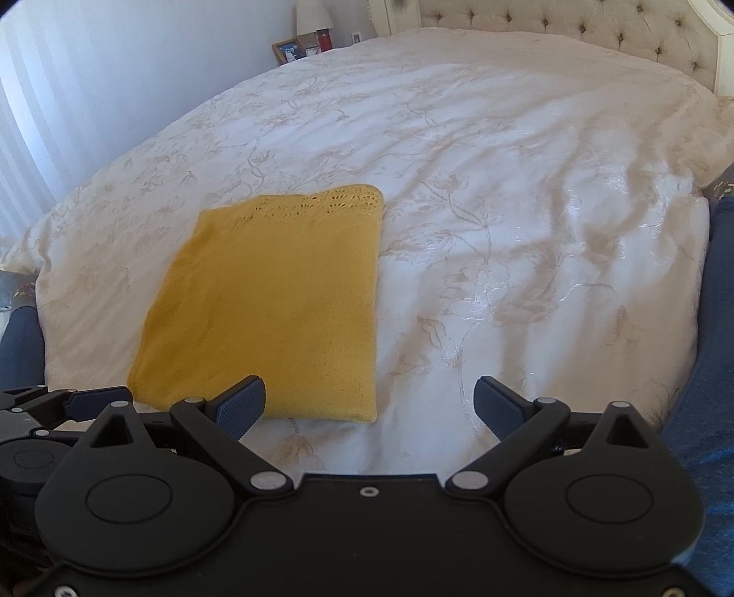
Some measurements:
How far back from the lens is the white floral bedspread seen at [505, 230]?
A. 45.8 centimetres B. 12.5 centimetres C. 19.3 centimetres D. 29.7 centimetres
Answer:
D
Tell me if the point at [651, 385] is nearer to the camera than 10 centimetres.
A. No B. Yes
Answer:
A
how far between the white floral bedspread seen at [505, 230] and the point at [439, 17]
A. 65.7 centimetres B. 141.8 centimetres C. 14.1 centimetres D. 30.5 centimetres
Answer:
B
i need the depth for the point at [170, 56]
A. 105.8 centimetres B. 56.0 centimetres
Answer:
A
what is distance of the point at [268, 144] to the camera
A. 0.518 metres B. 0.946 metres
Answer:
A
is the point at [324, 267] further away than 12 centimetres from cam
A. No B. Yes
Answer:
B
